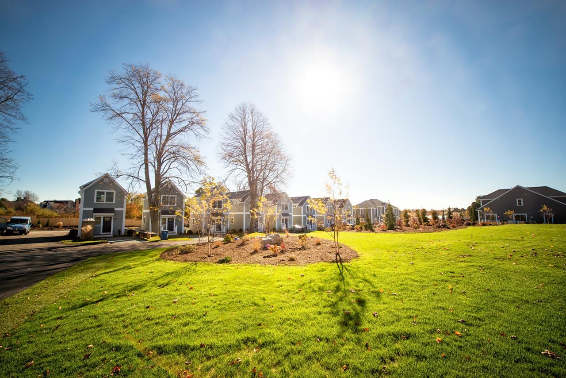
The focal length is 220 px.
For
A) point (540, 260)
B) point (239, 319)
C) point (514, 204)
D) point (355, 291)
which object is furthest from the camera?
point (514, 204)

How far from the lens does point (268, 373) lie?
147 inches

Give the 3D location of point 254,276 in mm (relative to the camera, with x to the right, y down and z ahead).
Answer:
(-1116, 3490, 8617)

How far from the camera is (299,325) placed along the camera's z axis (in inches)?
201

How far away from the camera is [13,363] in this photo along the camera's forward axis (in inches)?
165

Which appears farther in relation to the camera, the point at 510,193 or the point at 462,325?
the point at 510,193

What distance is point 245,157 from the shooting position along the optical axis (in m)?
30.8

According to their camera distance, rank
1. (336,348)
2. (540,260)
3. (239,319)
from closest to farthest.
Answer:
(336,348)
(239,319)
(540,260)

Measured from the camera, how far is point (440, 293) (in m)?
6.45

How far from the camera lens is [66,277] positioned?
984 centimetres

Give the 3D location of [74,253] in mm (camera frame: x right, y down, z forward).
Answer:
(-15568, 4848, 16219)

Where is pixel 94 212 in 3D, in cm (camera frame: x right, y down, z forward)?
(-2471, 311, 2847)

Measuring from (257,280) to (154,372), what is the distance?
14.9ft

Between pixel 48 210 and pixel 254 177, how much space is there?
4974 centimetres

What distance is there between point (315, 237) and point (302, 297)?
35.2 feet

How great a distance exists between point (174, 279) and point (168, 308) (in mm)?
2995

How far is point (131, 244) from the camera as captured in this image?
70.3ft

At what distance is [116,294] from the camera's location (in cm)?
739

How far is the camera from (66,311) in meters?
6.30

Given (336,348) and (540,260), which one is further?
(540,260)

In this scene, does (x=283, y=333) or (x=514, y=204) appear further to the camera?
(x=514, y=204)

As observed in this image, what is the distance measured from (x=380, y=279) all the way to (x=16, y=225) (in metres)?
45.1

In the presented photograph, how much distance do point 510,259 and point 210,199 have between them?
52.2ft
